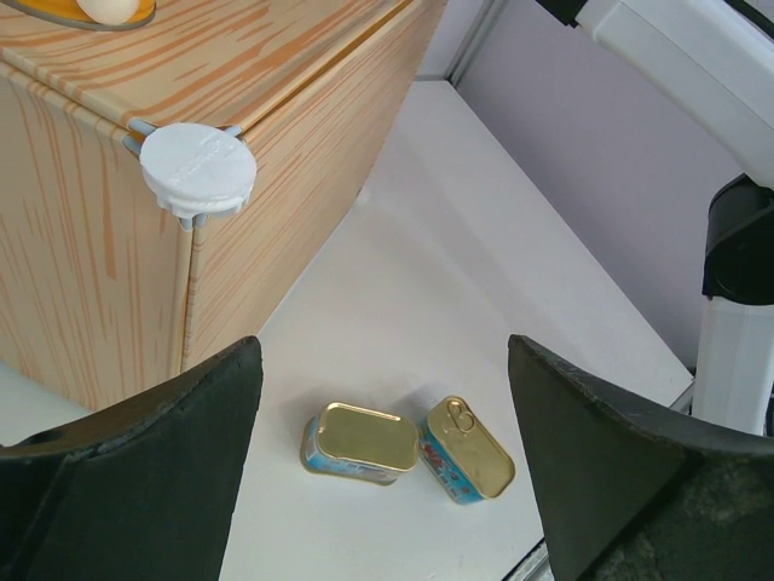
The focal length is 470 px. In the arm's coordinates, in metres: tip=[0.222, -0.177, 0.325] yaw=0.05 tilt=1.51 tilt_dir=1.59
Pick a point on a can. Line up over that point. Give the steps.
Can: at (472, 465)
Going straight down, the gripper lands at: (241, 524)
Error right in the image: about 0.199 m
Error up in the image: about 0.056 m
Image right, in the arm's axes = (cos(yaw), sin(yaw)) = (cos(0.05), sin(0.05)) = (0.999, 0.050)
Image up, in the arm's axes = (-sin(yaw), cos(yaw)) = (-0.050, 0.999)
Move = error right * image right + error up * image up = 0.199 * (0.999, 0.050) + 0.056 * (-0.050, 0.999) = (0.196, 0.066) m
New position = tip + move = (0.222, -0.177) + (0.196, 0.066) = (0.418, -0.111) m
Length of the move = sqrt(0.196^2 + 0.066^2) = 0.207 m
Lined up before the move (within 0.02 m)? 0.207 >= 0.02, so no
